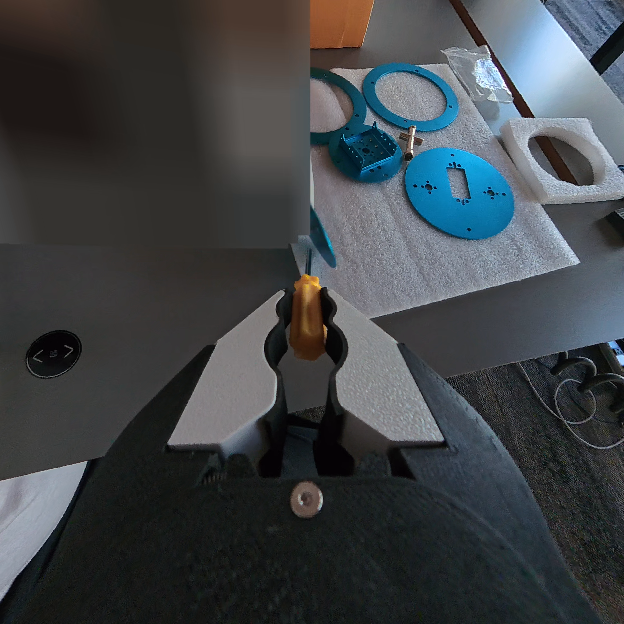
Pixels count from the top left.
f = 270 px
Estimate, in the real 3D scene, the distance from the round control button at (53, 353) to the surface at (463, 622). Answer: approximately 259 millimetres
Which is further into the scene, the round control button at (53, 353) or the dark grey tabletop at (474, 326)? Answer: the dark grey tabletop
how far is the dark grey tabletop at (474, 326) from the surface at (168, 503) in real life Answer: approximately 254 millimetres
Camera distance of the surface at (503, 388)? Answer: approximately 957 millimetres
depth from camera for the surface at (93, 395) Answer: approximately 186 millimetres
Would you say the surface at (168, 503) sits under 80 millimetres away from the camera? Answer: yep
